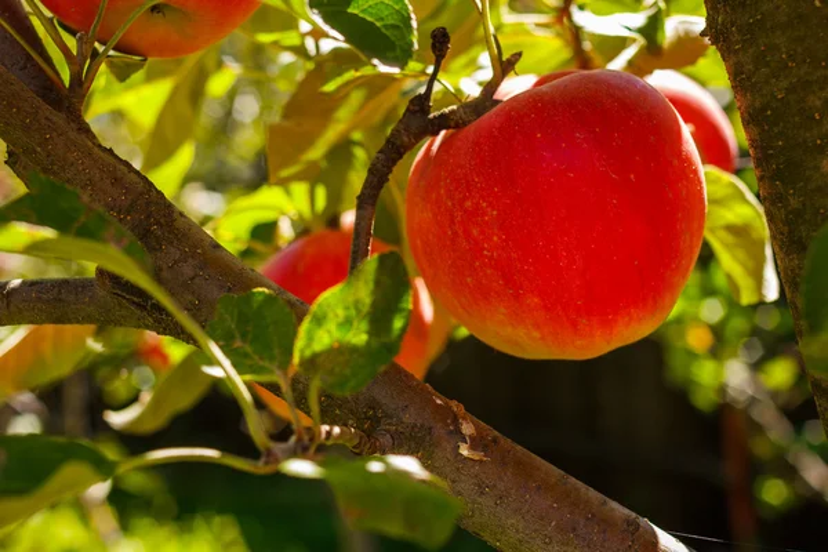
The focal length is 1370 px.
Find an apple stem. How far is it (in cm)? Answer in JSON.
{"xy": [413, 135], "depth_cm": 38.8}
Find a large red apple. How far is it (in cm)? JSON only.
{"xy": [559, 217], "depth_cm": 37.4}
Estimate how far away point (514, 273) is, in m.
0.384
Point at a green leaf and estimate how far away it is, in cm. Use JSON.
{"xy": [356, 326], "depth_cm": 31.0}
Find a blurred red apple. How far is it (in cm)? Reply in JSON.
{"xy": [331, 269], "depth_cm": 49.1}
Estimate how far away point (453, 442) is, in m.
0.357
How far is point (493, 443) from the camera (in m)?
0.364
